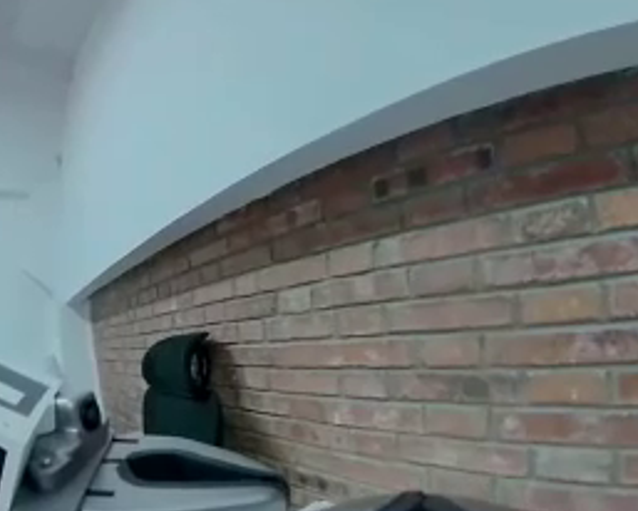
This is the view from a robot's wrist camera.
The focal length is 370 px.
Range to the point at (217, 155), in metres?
Depth: 0.78 m.
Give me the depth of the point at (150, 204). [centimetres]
Approximately 105 cm.
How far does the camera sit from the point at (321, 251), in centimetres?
About 75 cm from the camera.
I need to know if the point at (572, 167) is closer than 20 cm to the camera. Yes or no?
No
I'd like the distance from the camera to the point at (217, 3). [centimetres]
It's about 87 cm away.
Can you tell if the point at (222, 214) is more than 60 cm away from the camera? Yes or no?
Yes
